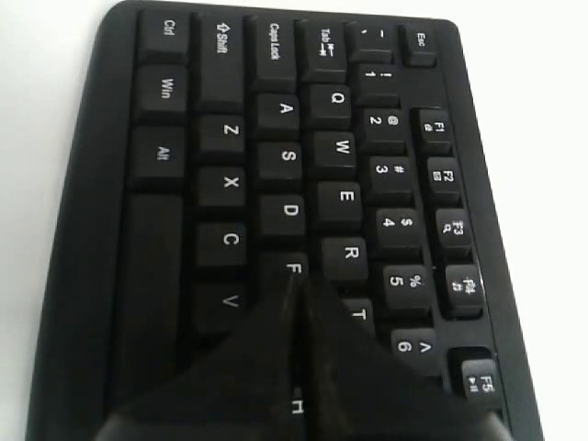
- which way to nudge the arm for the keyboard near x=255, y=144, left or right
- Left
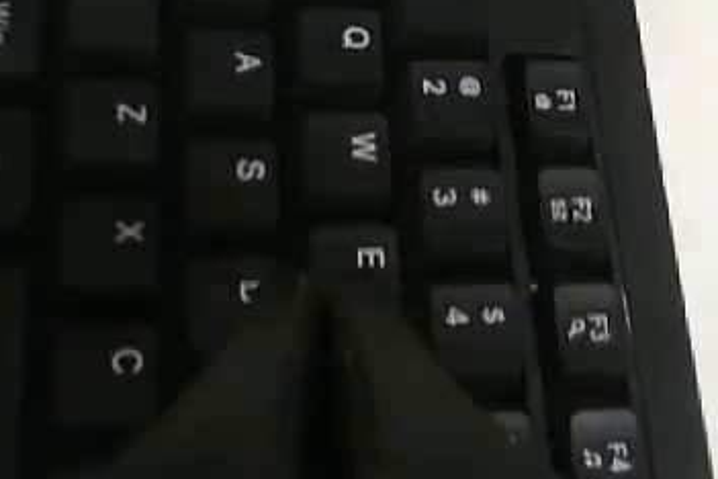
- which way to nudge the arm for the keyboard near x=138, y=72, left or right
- Left
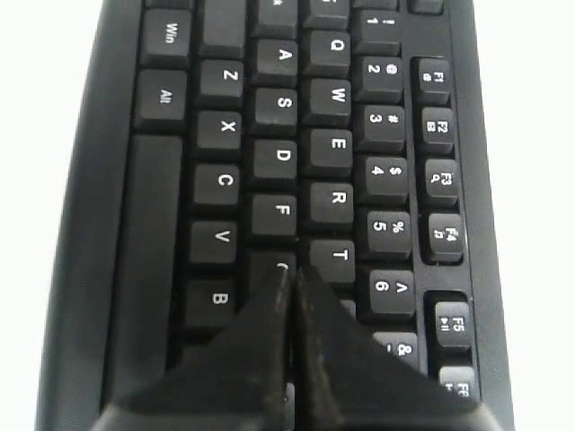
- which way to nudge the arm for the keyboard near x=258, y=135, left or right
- Left
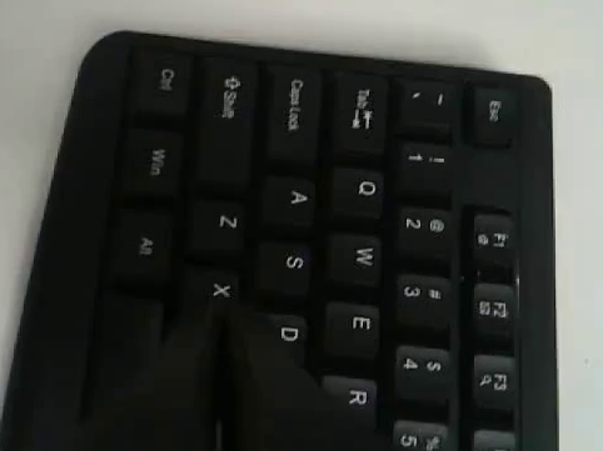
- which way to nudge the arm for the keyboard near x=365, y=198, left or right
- Right
